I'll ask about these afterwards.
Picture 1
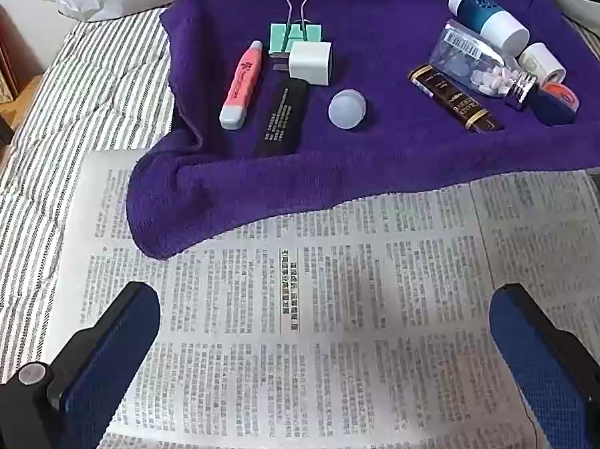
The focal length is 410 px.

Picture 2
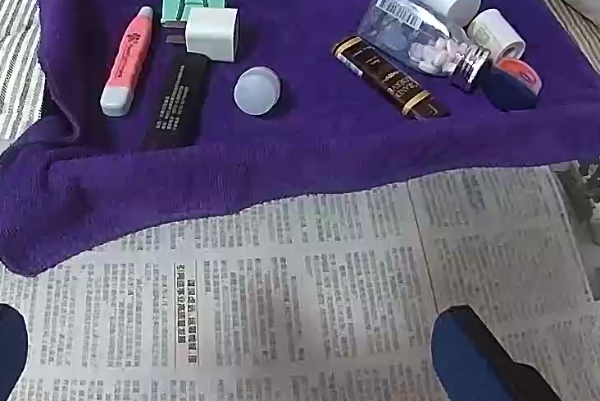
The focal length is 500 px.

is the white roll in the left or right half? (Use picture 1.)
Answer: right
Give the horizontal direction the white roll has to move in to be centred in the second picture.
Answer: left
